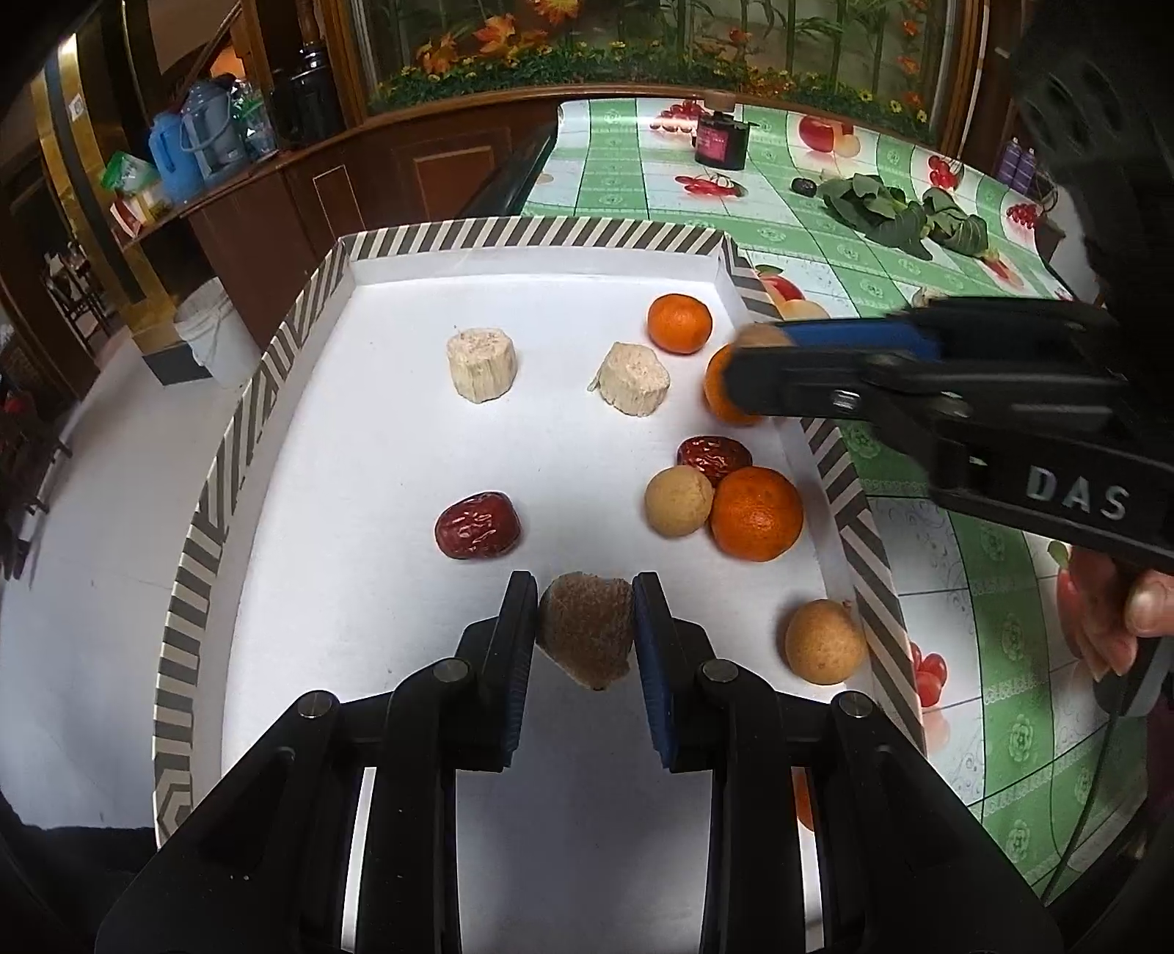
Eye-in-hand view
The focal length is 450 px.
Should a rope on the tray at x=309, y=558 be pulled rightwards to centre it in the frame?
yes
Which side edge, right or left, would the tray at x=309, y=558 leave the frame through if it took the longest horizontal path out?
right
